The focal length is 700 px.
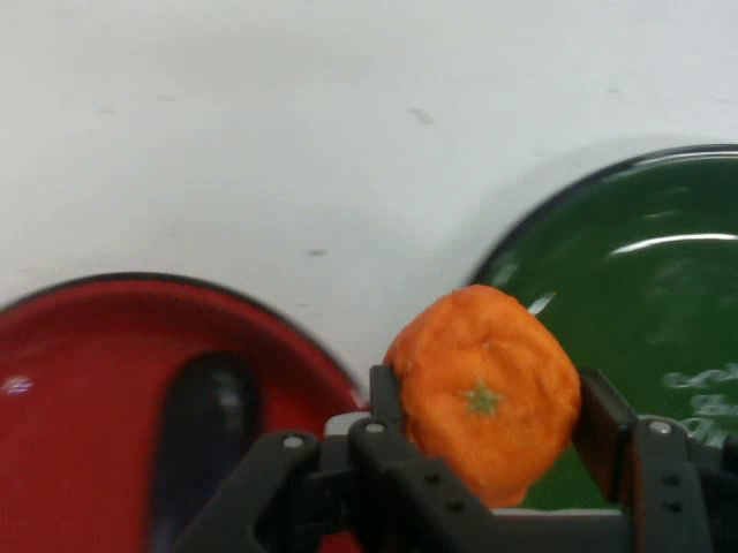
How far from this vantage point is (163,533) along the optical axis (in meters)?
0.253

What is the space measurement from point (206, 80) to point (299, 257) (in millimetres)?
101

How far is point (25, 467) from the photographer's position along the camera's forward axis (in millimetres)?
308

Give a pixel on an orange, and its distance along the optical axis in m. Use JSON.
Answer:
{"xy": [483, 392], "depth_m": 0.162}

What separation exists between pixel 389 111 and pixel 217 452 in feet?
0.556

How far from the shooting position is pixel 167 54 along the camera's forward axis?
344mm

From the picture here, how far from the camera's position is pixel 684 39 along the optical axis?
0.313m

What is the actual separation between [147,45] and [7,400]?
179 mm

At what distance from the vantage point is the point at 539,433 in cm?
16.0

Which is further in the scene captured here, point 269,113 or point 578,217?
point 269,113

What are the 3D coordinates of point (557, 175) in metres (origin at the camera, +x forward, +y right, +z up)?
(0.308, 0.083, 0.044)

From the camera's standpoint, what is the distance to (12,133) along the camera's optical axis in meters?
0.346

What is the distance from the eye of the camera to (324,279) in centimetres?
31.2

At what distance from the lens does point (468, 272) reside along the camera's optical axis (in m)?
0.304

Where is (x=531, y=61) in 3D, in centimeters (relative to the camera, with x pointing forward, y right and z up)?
(32.0, 7.3, 9.8)

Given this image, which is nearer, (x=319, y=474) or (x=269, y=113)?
(x=319, y=474)

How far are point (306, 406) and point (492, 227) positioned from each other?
11.2 cm

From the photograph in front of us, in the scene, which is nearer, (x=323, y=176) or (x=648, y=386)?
(x=648, y=386)
